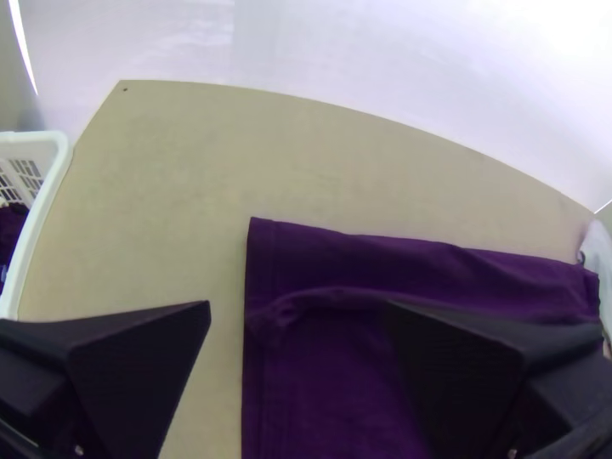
- From the camera, how far is the point at x=341, y=59? Round it.
- 18in
- How far is the point at x=263, y=14 away from the point at x=290, y=301? Round it.
- 17in
- Which is nearer in depth, the point at x=437, y=343 or the point at x=483, y=31?
- the point at x=437, y=343
- I want to know how far the point at x=263, y=14 is from the camera. Round it.
- 15in
- So how far away from us is the point at x=290, y=301 in this picture? Round it.
- 9in
- What distance separates the point at x=521, y=161 from the camera? Round it.
- 24in
- How far does the camera sit from the point at x=273, y=181? Round it.
- 12in
- In three-dimensional space, how far apart are the point at x=521, y=161 and the point at x=437, y=343? Round it.
- 31in
